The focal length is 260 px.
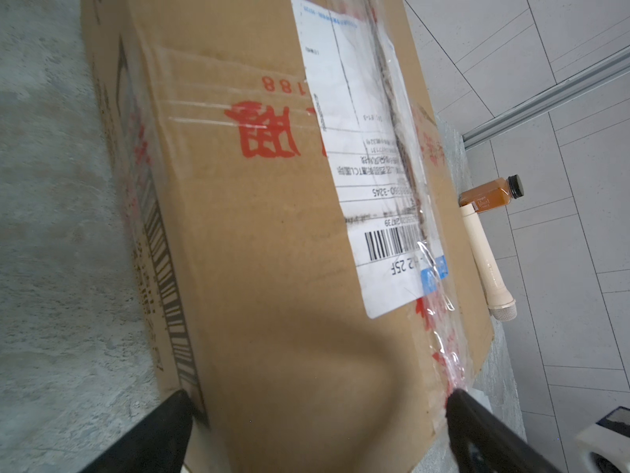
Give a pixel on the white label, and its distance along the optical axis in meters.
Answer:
(362, 164), 0.115 meters

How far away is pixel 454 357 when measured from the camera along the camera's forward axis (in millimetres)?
130

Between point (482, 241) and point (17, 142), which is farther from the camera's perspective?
point (482, 241)

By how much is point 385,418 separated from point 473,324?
0.338 ft

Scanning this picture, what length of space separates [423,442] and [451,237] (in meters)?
0.11

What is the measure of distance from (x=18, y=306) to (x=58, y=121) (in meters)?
0.10

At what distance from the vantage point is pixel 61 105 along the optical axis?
16.8 centimetres

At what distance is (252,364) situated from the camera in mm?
76

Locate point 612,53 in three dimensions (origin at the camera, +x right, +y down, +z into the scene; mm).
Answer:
(591, -338, 540)

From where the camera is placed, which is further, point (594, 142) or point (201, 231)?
point (594, 142)

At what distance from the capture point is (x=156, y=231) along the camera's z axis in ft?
0.30

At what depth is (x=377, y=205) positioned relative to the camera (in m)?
0.12

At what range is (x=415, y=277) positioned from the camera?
4.81 inches

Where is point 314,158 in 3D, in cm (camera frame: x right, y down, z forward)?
(0.0, -2.7, 10.0)

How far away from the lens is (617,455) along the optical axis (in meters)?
0.15

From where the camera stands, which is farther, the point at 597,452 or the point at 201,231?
the point at 597,452

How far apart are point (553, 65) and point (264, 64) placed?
740mm

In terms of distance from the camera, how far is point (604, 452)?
152 millimetres
